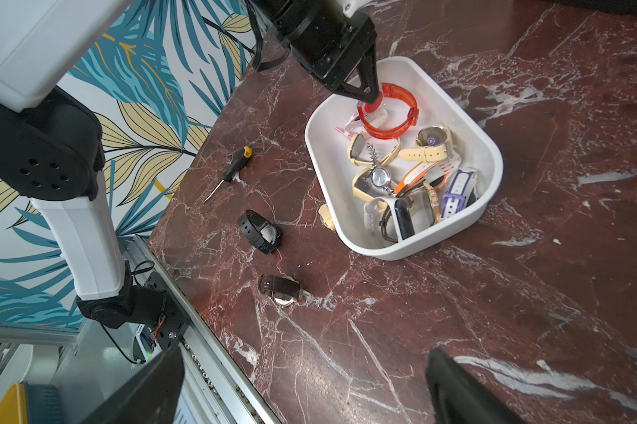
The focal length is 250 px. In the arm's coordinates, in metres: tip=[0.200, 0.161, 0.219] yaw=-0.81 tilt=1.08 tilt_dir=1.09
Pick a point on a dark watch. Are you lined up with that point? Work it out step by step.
Dark watch: at (269, 236)
Spot straight below the gripper: (410, 370)
Error right in the image: about -0.181 m
Error up in the image: about 0.178 m
Image right, in the arm's axes = (cos(yaw), sin(yaw)) = (cos(-0.81), sin(-0.81)) = (0.689, -0.724)
Image up, in the arm's axes = (-sin(yaw), cos(yaw)) = (0.724, 0.689)
Move = error right * image right + error up * image up = -0.181 * (0.689, -0.724) + 0.178 * (0.724, 0.689) = (0.004, 0.254) m
New position = tip + move = (0.200, 0.161) + (0.004, 0.254) = (0.204, 0.415) m
Distance to move = sqrt(0.004^2 + 0.254^2) = 0.254 m
Lined up (within 0.02 m)? 0.254 >= 0.02, so no
